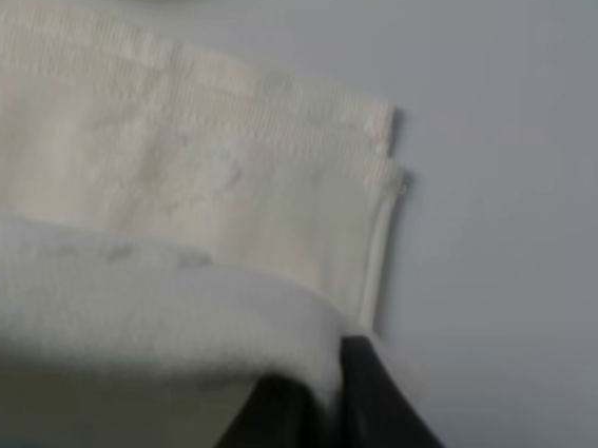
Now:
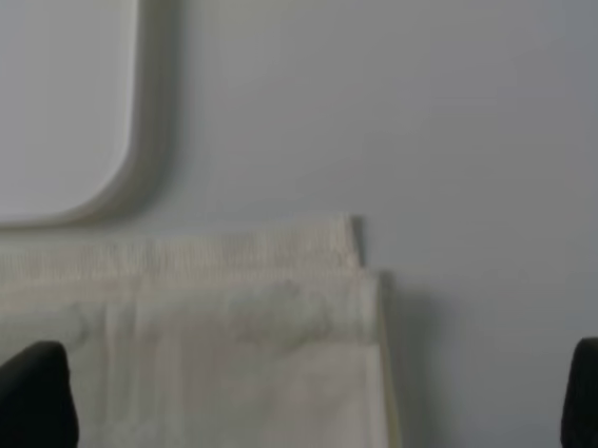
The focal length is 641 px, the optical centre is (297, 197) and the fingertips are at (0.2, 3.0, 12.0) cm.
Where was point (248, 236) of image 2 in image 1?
[284, 80]
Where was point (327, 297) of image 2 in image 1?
[350, 172]
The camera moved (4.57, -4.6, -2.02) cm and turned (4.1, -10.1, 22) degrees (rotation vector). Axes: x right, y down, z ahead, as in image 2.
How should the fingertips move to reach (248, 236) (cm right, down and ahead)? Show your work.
Match in image 1: (284, 80)
Lens distortion: small
Corrected for the turn = (284, 80) rotated by (-4.1, 10.1, -22) degrees = (360, 117)
Parallax in y = 117 - 236 = -119 px
Pixels from centre = 117 - 197 = -80 px
Depth = (focal length * move down - pixels from centre * move ahead) / parallax = (641 * (-4.6) - (-80) * (-2.02)) / (-119) = (-2948.6 - 161.6) / (-119) = -3110.2 / (-119) = 26.1 cm
Right of the camera = (x - centre x) * depth / focal length = (248 - 297) * 26.1 / 641 = -2.0 cm
Down from the camera = (y - centre y) * depth / focal length = (236 - 197) * 26.1 / 641 = 1.6 cm
Offset = (right, down, depth) - fingertips = (-2.0, 1.6, 26.1) - (0.2, 3.0, 12.0) = (-2.2, -1.4, 14.1) cm
Would the fingertips close on that exact spot? no
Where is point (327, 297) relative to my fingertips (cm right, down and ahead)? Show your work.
Match in image 1: (350, 172)
Lens distortion: small
Corrected for the turn = (350, 172) rotated by (-4.1, 10.1, -22) degrees = (459, 176)
Parallax in x = 459 - 327 = 132 px
Pixels from centre = 459 - 297 = 162 px
Depth = (focal length * move right - pixels from centre * move ahead) / parallax = (641 * 4.57 - 162 * (-2.02)) / 132 = (2929.37 - (-327.24)) / 132 = 3256.61 / 132 = 24.7 cm
Right of the camera = (x - centre x) * depth / focal length = (327 - 297) * 24.7 / 641 = 1.2 cm
Down from the camera = (y - centre y) * depth / focal length = (297 - 197) * 24.7 / 641 = 3.9 cm
Offset = (right, down, depth) - fingertips = (1.2, 3.9, 24.7) - (0.2, 3.0, 12.0) = (1.0, 0.9, 12.7) cm
Would the fingertips close on that exact spot? no
